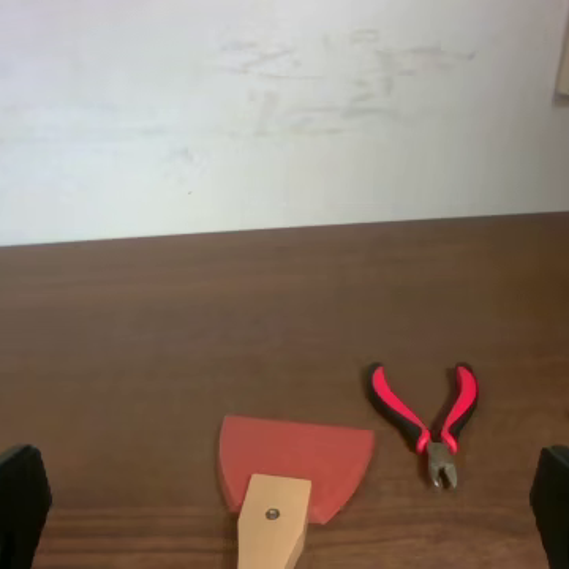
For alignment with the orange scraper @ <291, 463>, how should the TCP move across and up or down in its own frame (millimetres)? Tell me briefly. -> Go 3 mm right and 152 mm down.
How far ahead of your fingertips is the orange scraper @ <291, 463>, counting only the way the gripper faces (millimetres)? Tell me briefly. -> About 160 mm along the axis.
